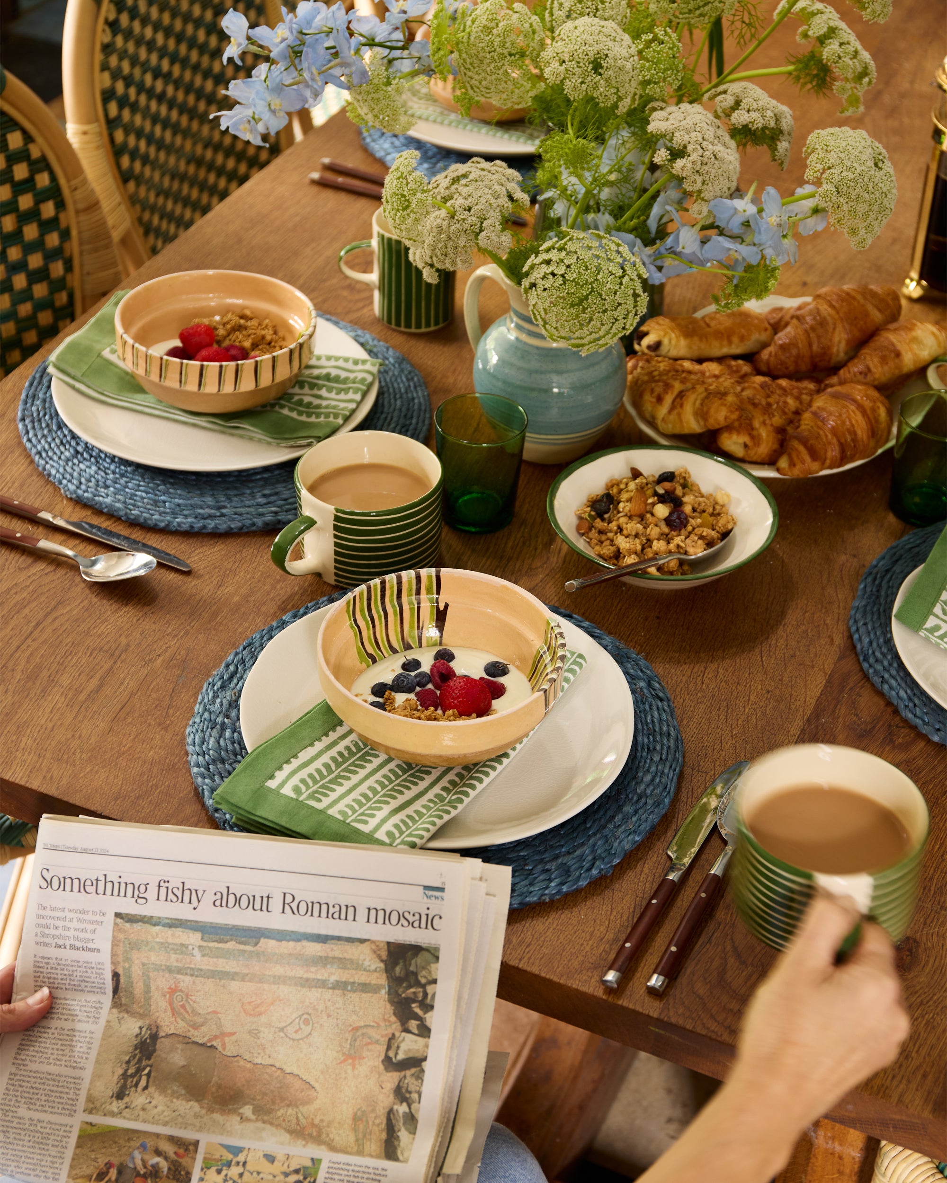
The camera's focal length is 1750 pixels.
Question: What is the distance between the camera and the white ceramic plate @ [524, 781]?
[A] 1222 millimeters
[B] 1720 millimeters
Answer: A

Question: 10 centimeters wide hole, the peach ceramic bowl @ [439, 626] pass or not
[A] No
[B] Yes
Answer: A

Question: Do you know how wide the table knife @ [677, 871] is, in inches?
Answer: 0.6 inches

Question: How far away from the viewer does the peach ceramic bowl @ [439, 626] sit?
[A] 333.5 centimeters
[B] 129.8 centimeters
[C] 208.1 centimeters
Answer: B

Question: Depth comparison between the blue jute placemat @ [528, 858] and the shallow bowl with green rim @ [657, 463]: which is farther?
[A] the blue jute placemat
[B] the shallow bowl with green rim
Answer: B

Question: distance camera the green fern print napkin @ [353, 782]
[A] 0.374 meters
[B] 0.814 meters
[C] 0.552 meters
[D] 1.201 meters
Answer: D

